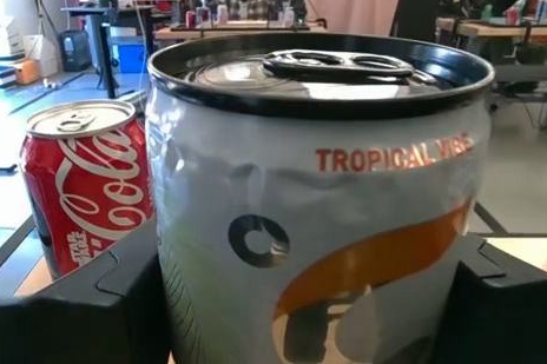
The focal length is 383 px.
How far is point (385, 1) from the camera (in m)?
3.853
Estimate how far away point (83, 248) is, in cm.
7.8
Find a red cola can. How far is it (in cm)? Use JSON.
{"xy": [87, 194], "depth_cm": 17.9}
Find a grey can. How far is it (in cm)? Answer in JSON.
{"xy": [318, 194], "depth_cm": 5.4}
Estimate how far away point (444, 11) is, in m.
3.576
